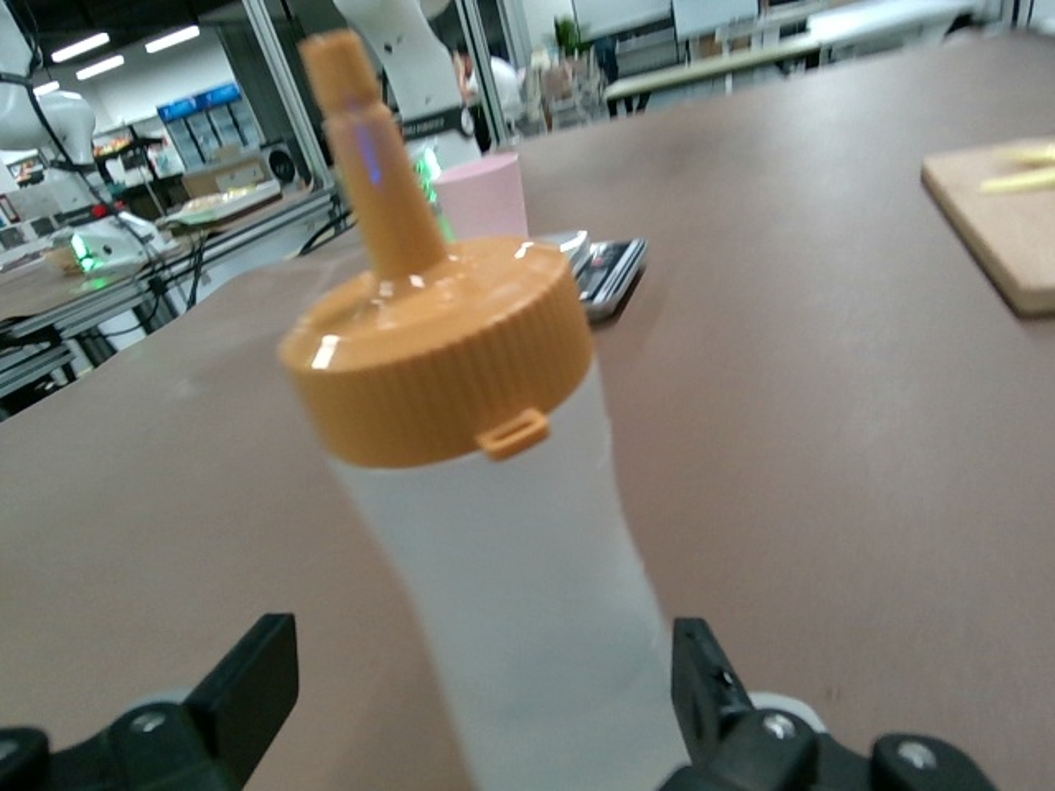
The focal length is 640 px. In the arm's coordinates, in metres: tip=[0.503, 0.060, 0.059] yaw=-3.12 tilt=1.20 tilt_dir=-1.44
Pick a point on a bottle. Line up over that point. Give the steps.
Bottle: at (497, 546)
Where the gripper would land: (489, 630)
Error right in the picture ≈ 0.017 m
Error up in the picture ≈ -0.021 m, ignoring height (the point only appears above the landing spot because of the viewpoint)
Picture right, in the arm's axes = (cos(yaw), sin(yaw)) = (cos(-3.12), sin(-3.12)) = (-1.000, -0.022)
Picture up, in the arm's axes = (-sin(yaw), cos(yaw)) = (0.022, -1.000)
Move = error right × picture right + error up × picture up = 0.017 × (-1.000, -0.022) + (-0.021) × (0.022, -1.000) = (-0.017, 0.021) m
New position = tip + move = (0.503, 0.060) + (-0.017, 0.021) = (0.486, 0.081) m
Distance to move = √((-0.017)² + 0.021²) = 0.027 m
Lined up before moving (within 0.02 m)? 0.027 ≥ 0.02, so no
